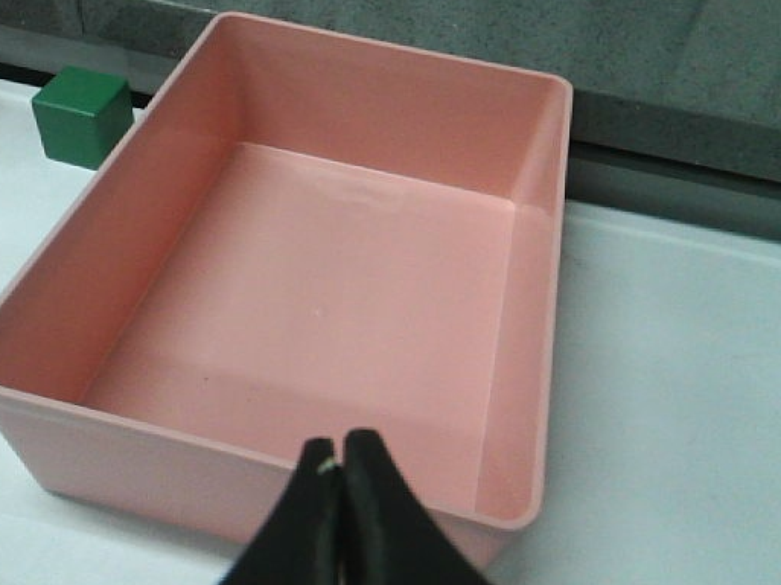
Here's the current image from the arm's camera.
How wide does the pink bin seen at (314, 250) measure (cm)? 23.9 cm.
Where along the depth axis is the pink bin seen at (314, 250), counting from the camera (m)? 0.489 m.
